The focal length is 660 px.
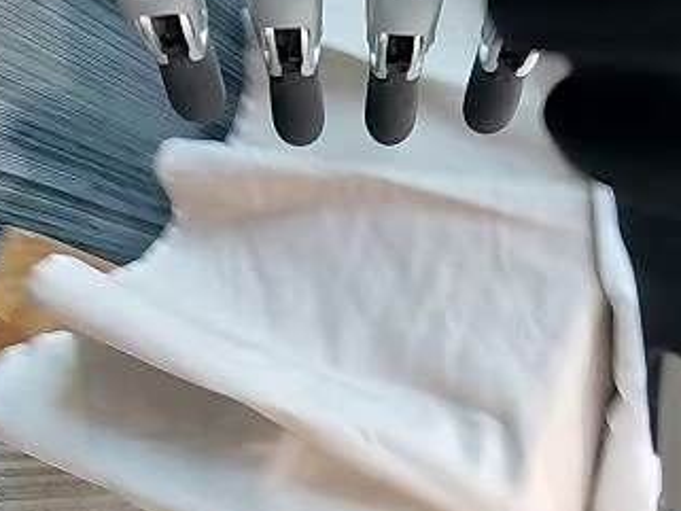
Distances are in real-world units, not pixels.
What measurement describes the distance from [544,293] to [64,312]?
31.1cm

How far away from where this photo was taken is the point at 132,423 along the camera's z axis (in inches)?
19.34

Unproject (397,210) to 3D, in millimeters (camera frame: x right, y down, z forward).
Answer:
(38, -29, 436)

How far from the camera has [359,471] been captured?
39.6 cm

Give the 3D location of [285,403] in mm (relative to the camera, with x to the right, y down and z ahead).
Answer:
(-32, 87, 391)

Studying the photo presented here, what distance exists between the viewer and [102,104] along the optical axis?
760 mm

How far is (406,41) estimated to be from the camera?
15.5 centimetres

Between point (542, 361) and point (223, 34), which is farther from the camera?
point (223, 34)

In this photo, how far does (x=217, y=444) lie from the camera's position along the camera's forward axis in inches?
17.76

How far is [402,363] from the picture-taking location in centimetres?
40.3

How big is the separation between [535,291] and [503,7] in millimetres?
330

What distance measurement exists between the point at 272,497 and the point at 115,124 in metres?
0.51

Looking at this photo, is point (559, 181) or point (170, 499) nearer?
point (559, 181)

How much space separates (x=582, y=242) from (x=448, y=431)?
0.13 m

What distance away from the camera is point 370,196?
1.462 feet

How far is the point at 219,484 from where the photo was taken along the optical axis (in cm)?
44.2

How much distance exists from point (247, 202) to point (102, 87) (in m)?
0.35

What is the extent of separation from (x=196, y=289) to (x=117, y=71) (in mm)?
376

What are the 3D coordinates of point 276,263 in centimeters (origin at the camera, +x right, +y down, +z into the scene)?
(-4.5, 0.6, 48.3)

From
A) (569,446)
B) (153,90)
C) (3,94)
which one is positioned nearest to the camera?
(569,446)

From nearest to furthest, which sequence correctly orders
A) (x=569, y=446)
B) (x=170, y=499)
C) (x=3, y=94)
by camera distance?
(x=569, y=446), (x=170, y=499), (x=3, y=94)

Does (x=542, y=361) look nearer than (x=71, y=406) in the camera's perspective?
Yes

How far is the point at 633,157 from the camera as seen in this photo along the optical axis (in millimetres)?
65
